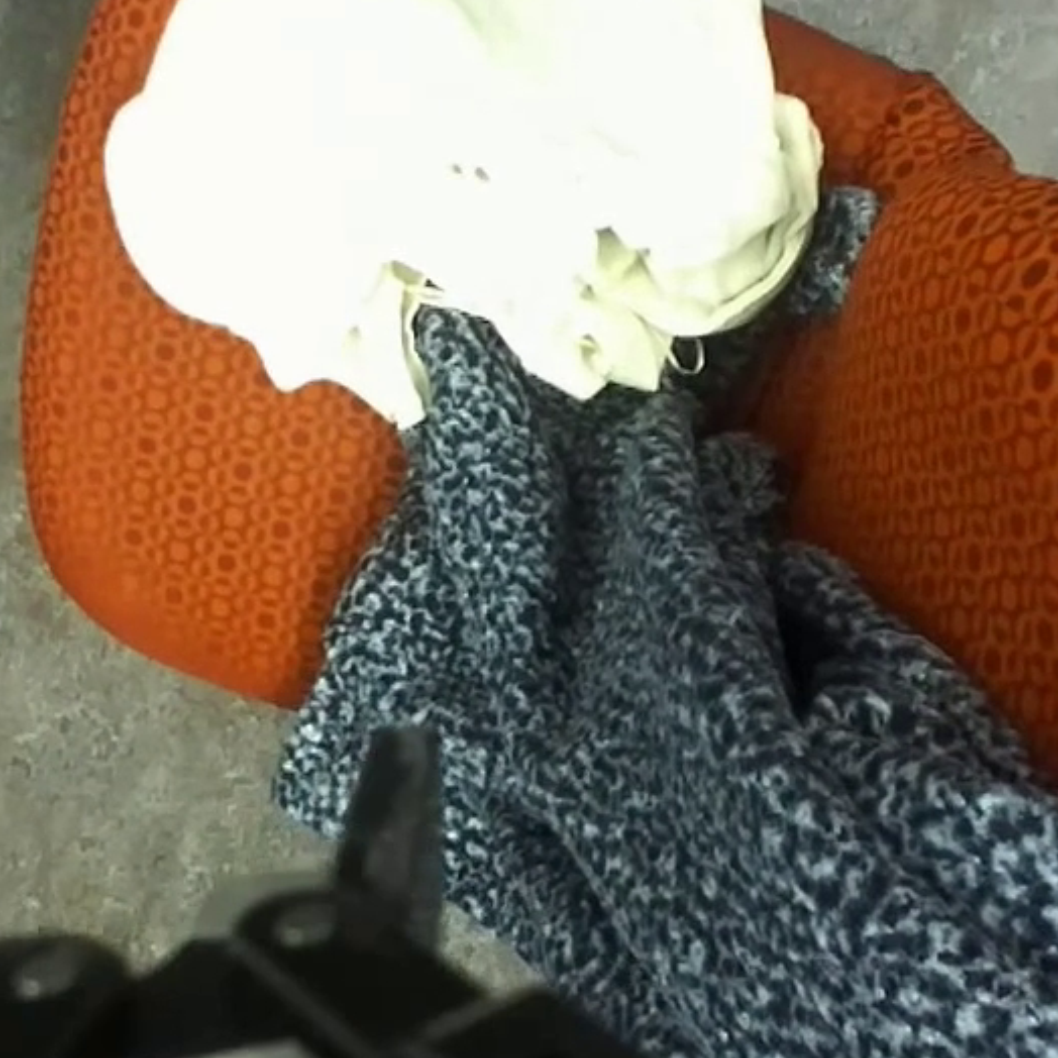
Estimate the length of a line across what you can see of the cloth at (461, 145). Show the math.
Physical span ~ 38.0 cm
Edges: (113, 120), (818, 171)
Span in pixels = sqrt((818 - 113)**2 + (171 - 120)**2) = 707 px
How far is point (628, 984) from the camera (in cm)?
63.8
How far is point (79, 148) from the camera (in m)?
0.858
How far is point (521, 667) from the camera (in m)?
0.737
